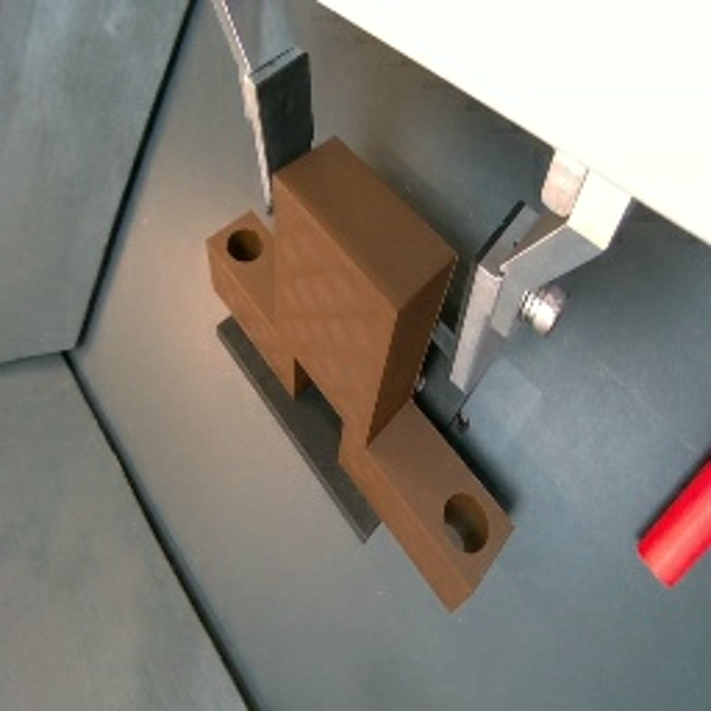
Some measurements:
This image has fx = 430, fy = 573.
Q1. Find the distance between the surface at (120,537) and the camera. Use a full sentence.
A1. The surface at (120,537) is at a depth of 319 millimetres.

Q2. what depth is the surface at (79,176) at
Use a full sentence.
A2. Seen from the camera, the surface at (79,176) lies at a depth of 317 millimetres.

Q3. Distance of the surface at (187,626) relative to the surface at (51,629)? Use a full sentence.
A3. distance from the surface at (51,629) to the surface at (187,626) is roughly 90 millimetres

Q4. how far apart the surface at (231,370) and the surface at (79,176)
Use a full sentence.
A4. A straight line from the surface at (231,370) to the surface at (79,176) would be 164 millimetres long.

